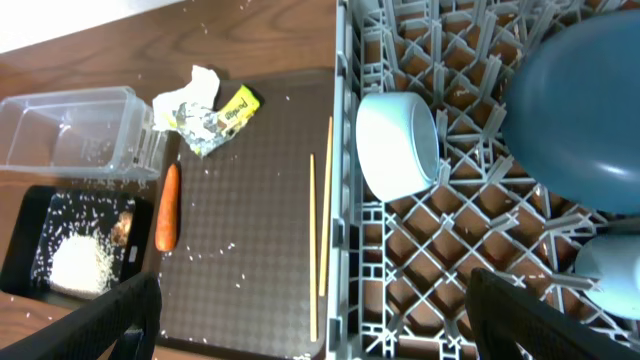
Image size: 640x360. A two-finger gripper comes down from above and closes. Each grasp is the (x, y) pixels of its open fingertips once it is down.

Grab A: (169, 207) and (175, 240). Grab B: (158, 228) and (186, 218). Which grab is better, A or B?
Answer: B

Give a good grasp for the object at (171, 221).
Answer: [[156, 210], [190, 225]]

